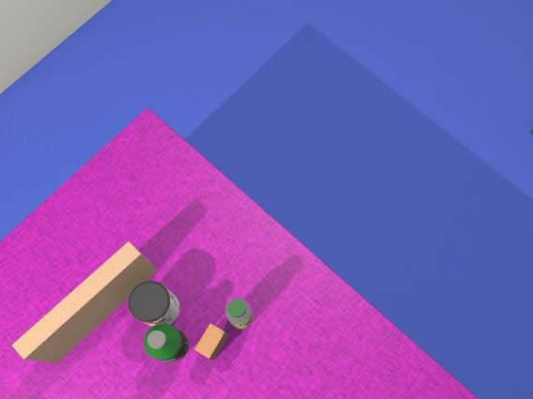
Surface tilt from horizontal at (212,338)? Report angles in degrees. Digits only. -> 1
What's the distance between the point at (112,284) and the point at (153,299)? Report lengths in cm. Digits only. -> 7.6
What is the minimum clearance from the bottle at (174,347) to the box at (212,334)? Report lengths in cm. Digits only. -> 2.3
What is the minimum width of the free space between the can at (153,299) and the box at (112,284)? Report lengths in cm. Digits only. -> 2.4
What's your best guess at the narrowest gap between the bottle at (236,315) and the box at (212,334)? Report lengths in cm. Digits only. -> 1.9
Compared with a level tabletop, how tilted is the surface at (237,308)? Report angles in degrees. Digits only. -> 0
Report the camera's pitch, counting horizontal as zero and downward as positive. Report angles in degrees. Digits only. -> 71
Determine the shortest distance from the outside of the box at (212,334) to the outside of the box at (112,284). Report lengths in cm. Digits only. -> 16.0
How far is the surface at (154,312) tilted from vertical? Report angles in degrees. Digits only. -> 89
